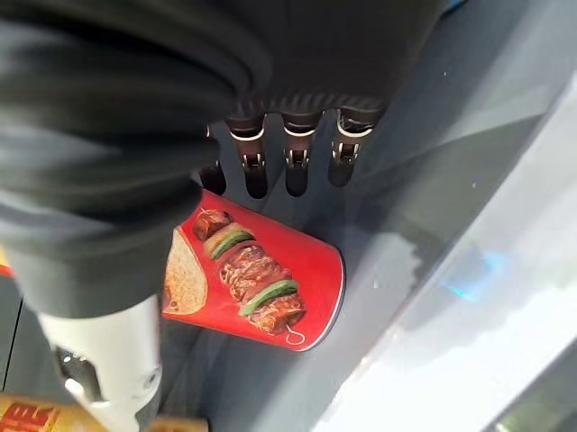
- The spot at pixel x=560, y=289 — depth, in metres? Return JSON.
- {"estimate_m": 0.082}
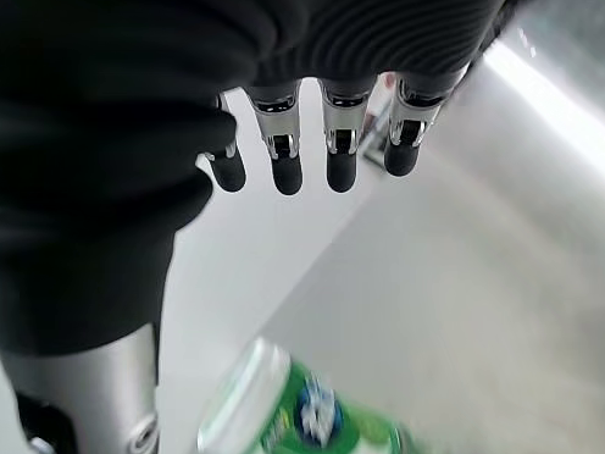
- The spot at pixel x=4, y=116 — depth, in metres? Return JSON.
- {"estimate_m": 0.042}
